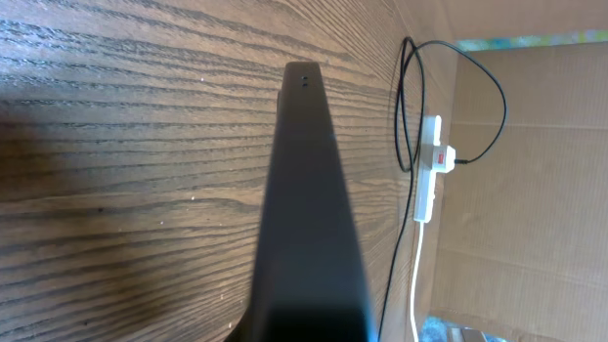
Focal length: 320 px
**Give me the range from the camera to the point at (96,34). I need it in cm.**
Around 11.4 cm.

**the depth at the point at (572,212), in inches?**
Around 31.5 in.

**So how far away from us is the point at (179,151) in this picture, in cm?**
Around 14.9 cm.

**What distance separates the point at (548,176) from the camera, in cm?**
Around 83.0 cm.

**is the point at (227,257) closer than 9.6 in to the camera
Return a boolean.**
True

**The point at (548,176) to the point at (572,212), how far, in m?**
Around 0.104 m.

